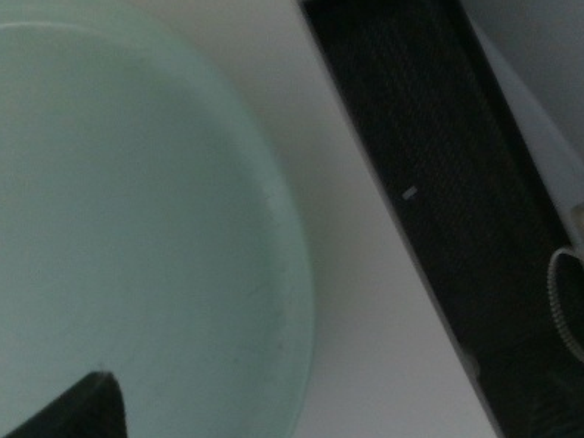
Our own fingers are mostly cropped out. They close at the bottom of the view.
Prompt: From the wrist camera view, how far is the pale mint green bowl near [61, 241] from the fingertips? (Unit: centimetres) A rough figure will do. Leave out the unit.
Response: 14

